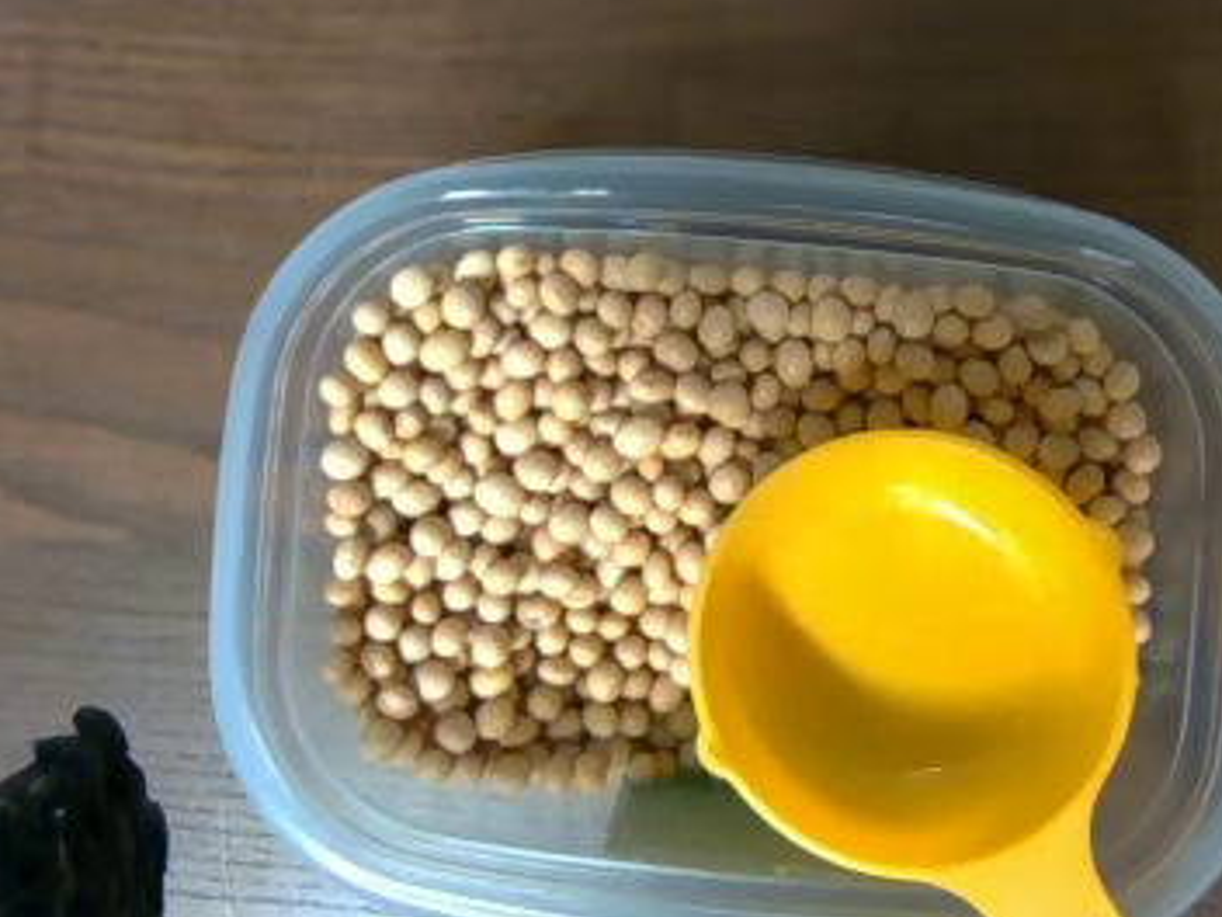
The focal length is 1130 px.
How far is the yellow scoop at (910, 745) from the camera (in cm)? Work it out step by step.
Actual span: about 6.0 cm
Edges: (717, 774), (1129, 714)
Apparent span = sqrt((1129 - 717)^2 + (774 - 714)^2) = 416 px
Depth = focal length * actual span / apparent span = 1130 * 6.0 / 416 = 16.3 cm
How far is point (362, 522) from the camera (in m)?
0.187
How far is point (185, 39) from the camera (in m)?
0.248
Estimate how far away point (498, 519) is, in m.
0.194
